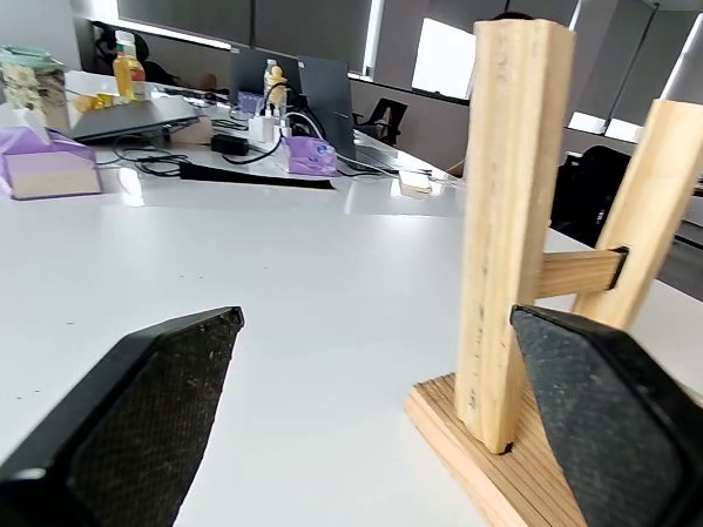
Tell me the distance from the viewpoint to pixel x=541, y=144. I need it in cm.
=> 14.5 centimetres
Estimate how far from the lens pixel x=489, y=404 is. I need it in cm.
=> 19.4 centimetres
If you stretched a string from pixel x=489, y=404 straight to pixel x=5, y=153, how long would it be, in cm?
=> 59.0 centimetres
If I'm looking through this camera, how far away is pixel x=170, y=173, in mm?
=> 684 millimetres
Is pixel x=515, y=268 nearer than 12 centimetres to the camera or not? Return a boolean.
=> false
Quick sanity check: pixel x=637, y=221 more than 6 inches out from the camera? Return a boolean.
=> true
